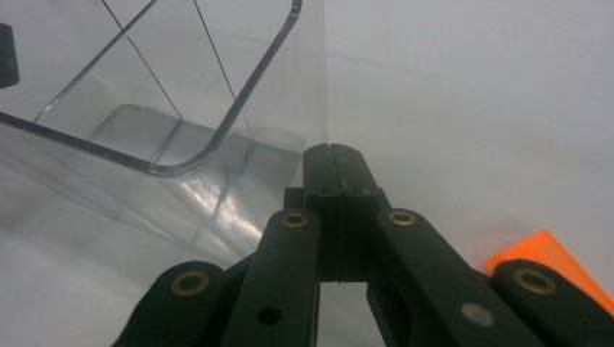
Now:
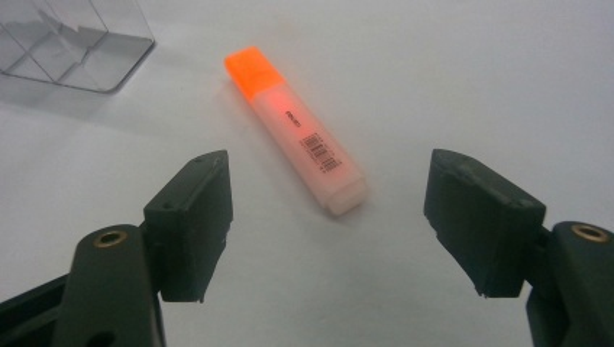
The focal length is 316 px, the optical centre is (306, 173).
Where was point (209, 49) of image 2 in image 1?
[419, 189]
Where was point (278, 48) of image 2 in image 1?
[543, 199]
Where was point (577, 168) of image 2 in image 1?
out of view
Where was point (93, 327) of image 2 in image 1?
on the gripper
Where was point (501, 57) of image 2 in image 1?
out of view
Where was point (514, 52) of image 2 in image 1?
out of view
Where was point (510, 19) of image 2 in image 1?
out of view
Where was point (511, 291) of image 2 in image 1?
on the gripper
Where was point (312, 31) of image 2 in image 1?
[592, 162]
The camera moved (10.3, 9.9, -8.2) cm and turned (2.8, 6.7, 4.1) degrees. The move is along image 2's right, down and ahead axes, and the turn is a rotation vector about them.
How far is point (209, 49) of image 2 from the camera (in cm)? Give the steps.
Same point in image 1: (419, 189)
Lens distortion: small
Corrected for the turn = (419, 189) rotated by (-2.8, -6.7, -4.1) degrees = (380, 197)
Shift in x = 380 - 209 = 171 px
Pixels from centre = 380 - 306 = 74 px
Depth = (focal length × move right - pixels from centre × move ahead) / shift = (316 × 10.3 - 74 × (-8.2)) / 171 = (3254.8 - (-606.8)) / 171 = 3861.6 / 171 = 22.6 cm
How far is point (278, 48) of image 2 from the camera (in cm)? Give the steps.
Same point in image 1: (543, 199)
Lens distortion: small
Corrected for the turn = (543, 199) rotated by (-2.8, -6.7, -4.1) degrees = (492, 197)
Shift in x = 492 - 278 = 214 px
Pixels from centre = 492 - 306 = 186 px
Depth = (focal length × move right - pixels from centre × move ahead) / shift = (316 × 10.3 - 186 × (-8.2)) / 214 = (3254.8 - (-1525.2)) / 214 = 4780 / 214 = 22.3 cm
